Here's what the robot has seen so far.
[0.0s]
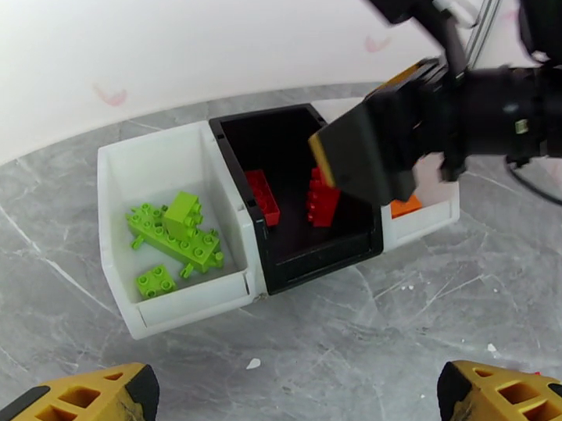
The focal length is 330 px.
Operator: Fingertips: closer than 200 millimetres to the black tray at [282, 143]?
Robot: Nope.
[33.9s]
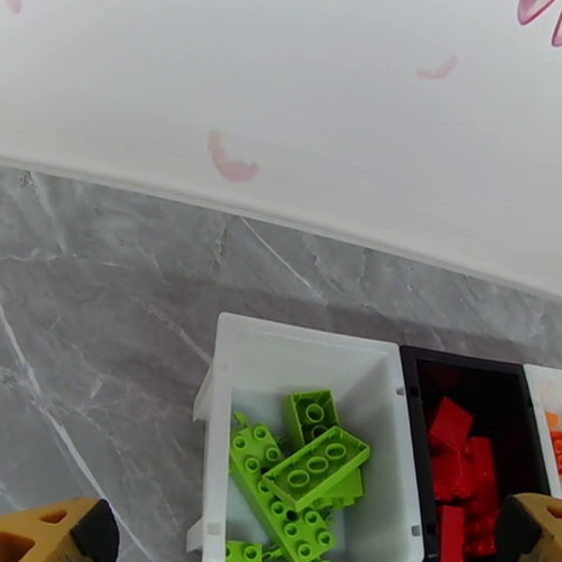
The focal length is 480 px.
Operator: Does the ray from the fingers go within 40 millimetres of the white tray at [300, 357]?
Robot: Nope.
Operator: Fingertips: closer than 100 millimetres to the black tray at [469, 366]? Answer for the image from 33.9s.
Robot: Nope.
